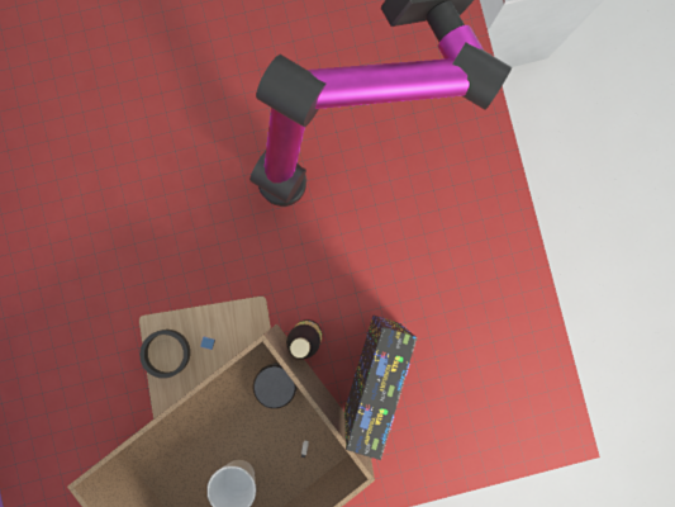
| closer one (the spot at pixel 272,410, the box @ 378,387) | the box @ 378,387 |
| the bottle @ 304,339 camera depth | 1032 mm |
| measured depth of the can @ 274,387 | 1205 mm |
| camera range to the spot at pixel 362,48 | 1265 mm |
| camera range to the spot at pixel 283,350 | 1091 mm |
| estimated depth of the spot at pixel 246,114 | 1262 mm |
